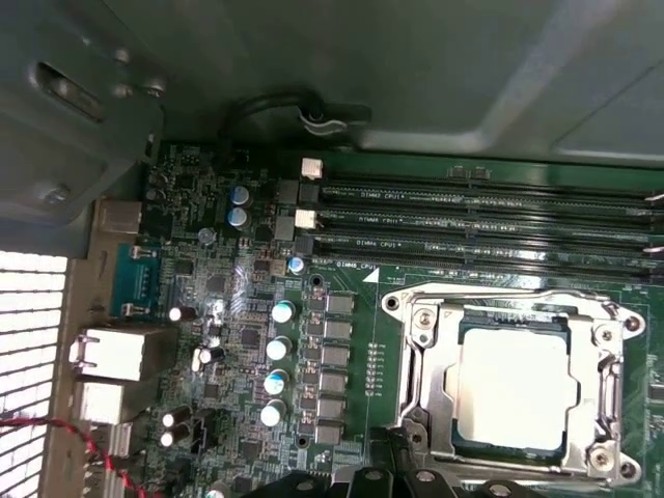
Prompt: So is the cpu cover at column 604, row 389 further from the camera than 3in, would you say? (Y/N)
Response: Y

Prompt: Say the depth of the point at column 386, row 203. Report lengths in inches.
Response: 6.8

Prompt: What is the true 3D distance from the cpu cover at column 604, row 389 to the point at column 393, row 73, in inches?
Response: 5.4

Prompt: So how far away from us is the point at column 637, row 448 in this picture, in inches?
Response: 6.2

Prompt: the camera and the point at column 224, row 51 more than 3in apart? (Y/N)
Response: Y

